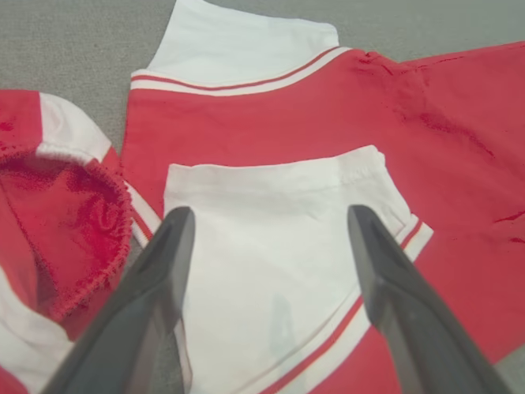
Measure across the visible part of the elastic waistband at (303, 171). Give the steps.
Real span ≈ 12.4 cm
Edge pixels: (166, 185), (384, 164)
Span in pixels = √((384 - 166)² + (185 - 164)²) = 219 px
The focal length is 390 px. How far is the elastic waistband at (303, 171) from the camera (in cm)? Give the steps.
Depth = focal length × real span / span in pixels = 390 × 12.4 / 219 = 22.1 cm
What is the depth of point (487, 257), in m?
0.234
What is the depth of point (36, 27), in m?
0.262
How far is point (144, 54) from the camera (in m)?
0.268
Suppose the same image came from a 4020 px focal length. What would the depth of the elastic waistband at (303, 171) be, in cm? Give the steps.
Depth = focal length × real span / span in pixels = 4020 × 12.4 / 219 = 227.6 cm
